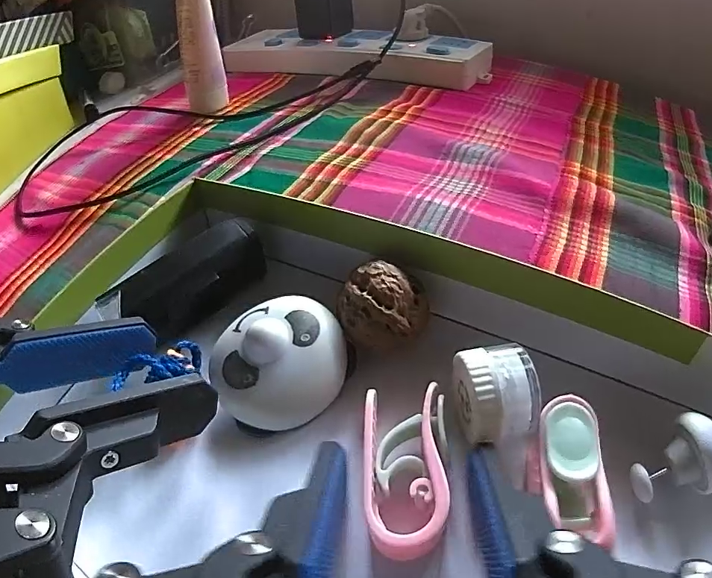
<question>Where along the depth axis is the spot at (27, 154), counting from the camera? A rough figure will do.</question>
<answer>14 inches.</answer>
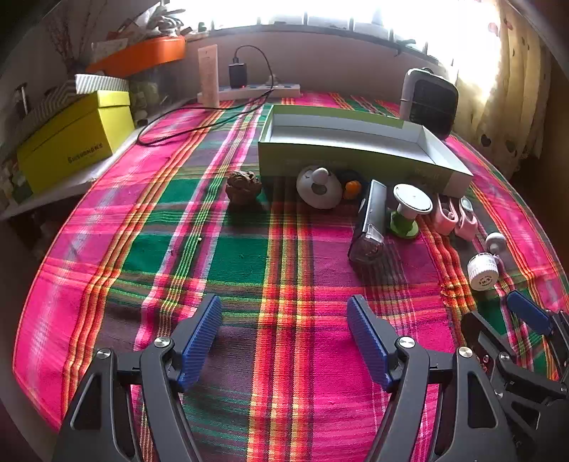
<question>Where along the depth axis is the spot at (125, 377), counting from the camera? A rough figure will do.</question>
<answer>2 inches.</answer>
